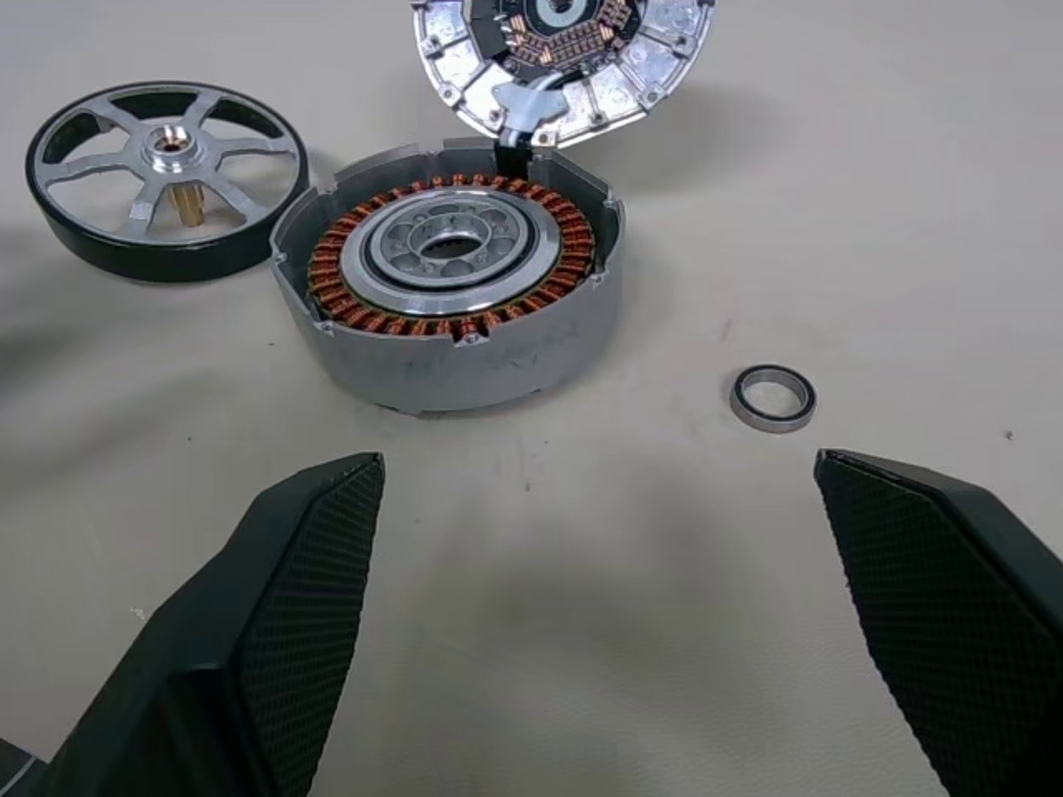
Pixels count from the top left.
From the image, the width of the small metal washer at pixel <776, 424> is estimated at 2.1 centimeters.
